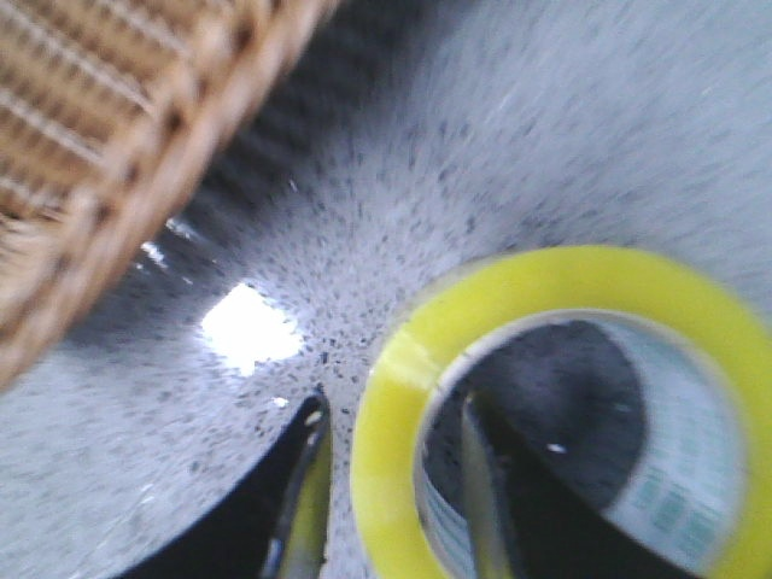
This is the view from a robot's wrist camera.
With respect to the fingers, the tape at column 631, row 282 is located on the right.
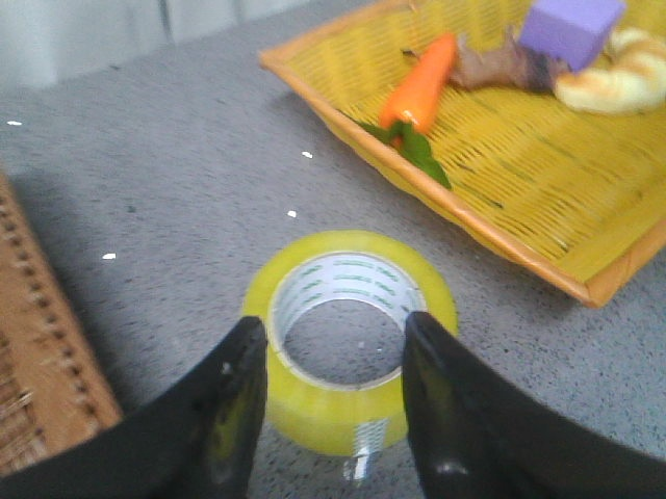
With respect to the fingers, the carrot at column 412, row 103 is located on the right.
